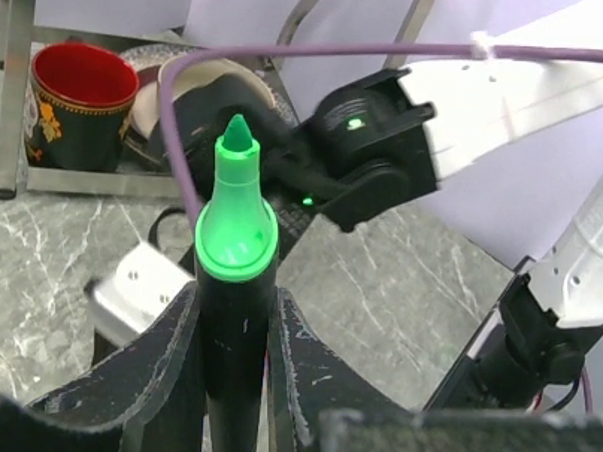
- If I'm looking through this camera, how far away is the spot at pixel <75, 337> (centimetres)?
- The camera is 50 centimetres from the spot at pixel <75, 337>.
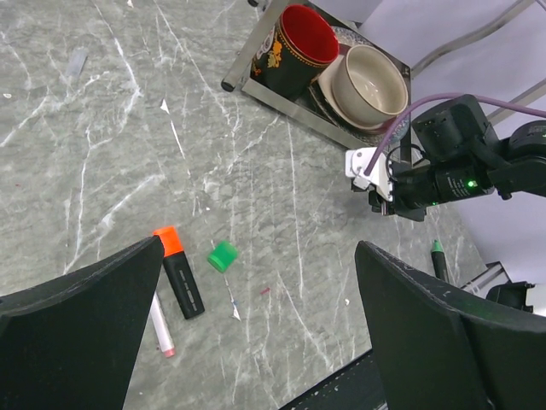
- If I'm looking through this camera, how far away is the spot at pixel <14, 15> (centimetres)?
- The camera is 41 centimetres from the spot at pixel <14, 15>.
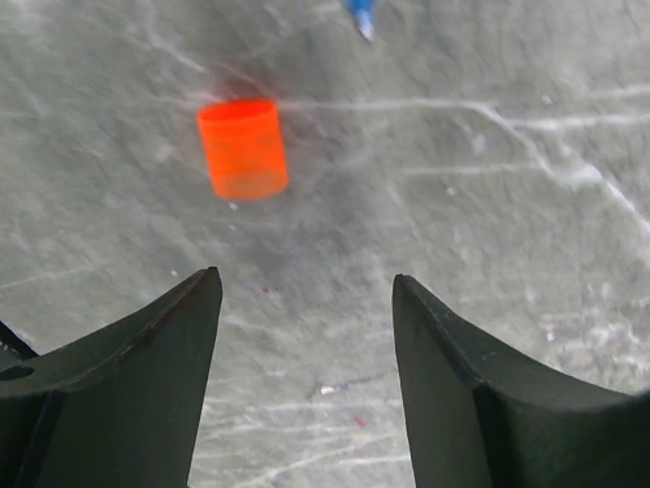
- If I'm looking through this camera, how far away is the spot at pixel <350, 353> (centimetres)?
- The camera is 28 centimetres from the spot at pixel <350, 353>.
